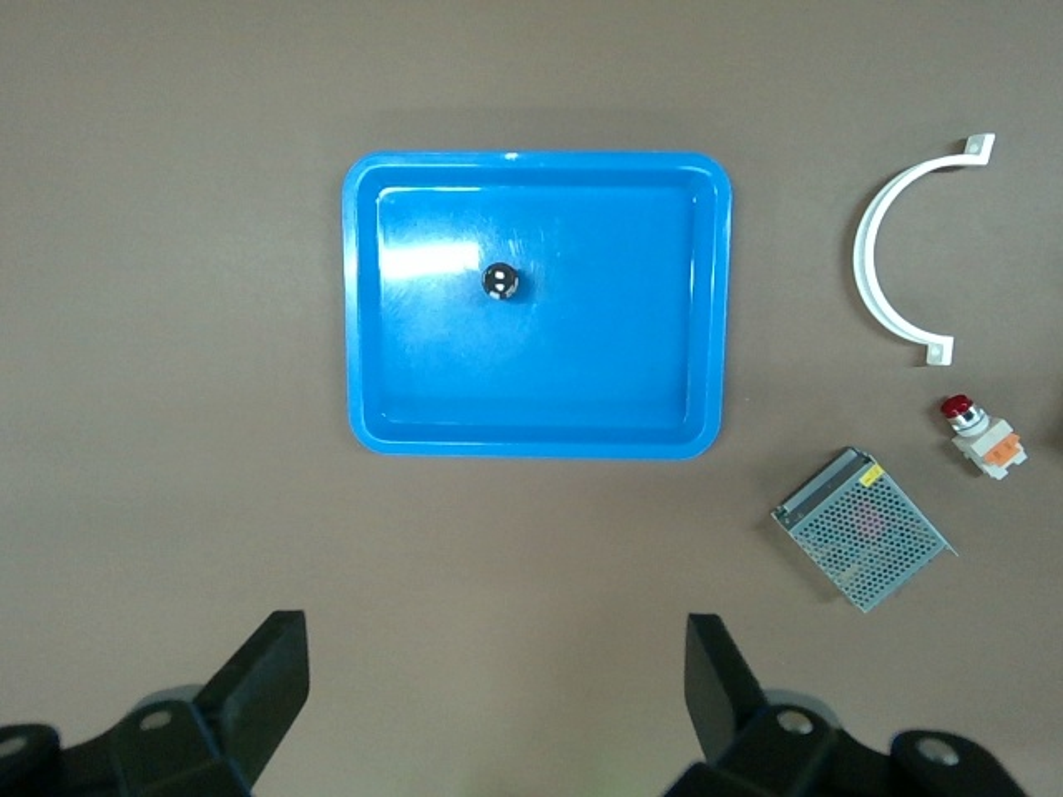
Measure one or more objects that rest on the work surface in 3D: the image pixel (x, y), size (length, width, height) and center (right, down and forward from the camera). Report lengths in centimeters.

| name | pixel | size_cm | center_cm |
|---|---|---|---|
| white curved handle | [979, 148] | [19.4, 9.9, 2.7] | [33.3, -13.0, 56.2] |
| metal power supply | [852, 520] | [12.6, 10.0, 3.8] | [30.2, 12.0, 59.4] |
| blue plastic tray | [499, 304] | [33.3, 26.1, 3.7] | [0.3, -7.9, 57.4] |

